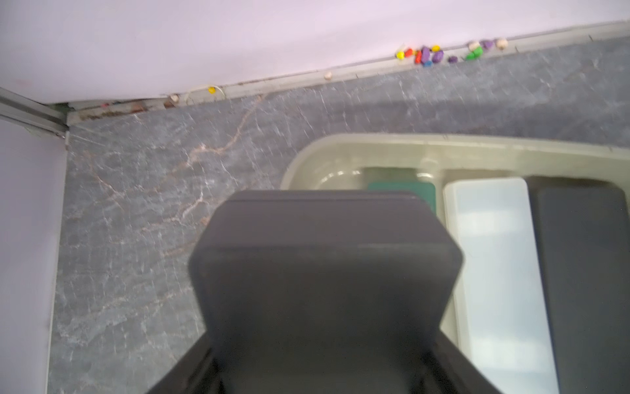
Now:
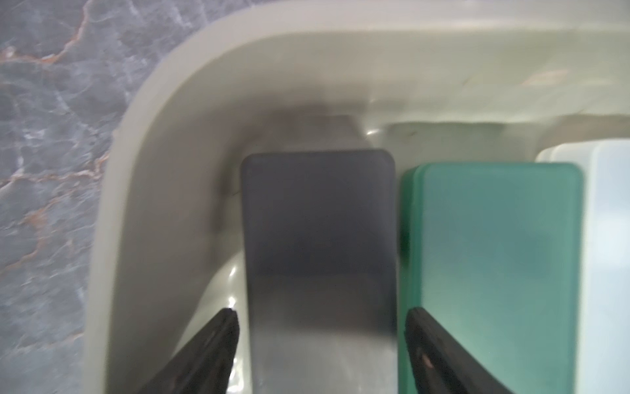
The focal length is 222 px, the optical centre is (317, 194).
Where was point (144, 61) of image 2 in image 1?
[261, 149]
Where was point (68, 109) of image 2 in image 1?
[226, 171]
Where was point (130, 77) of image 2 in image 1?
[255, 156]
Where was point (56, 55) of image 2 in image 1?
[224, 148]
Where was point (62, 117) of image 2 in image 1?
[223, 174]
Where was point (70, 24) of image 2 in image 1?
[231, 135]
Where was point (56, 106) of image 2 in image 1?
[221, 170]
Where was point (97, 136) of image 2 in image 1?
[238, 182]
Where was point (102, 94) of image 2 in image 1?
[242, 164]
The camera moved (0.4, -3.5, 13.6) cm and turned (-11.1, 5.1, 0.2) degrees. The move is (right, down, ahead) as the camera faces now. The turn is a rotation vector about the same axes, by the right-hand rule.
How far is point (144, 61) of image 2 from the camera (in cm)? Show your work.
Same point in image 1: (261, 149)
Lens distortion: small, but non-square pixels can throw off triangulation
Depth ≈ 12.7 cm
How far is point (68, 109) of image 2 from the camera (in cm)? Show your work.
Same point in image 1: (226, 171)
Lens distortion: small
Without the rotation = (226, 171) rotated by (11.1, -5.1, -0.2) degrees = (197, 124)
Disparity in x = 197 - 68 = 129 px
Pixels from centre = 197 - 317 = -120 px
Depth = (focal length × move right - pixels from centre × move ahead) / disparity = (222 × 0.4 - (-120) × 13.6) / 129 = (88.8 - (-1632)) / 129 = 1720.8 / 129 = 13.3 cm
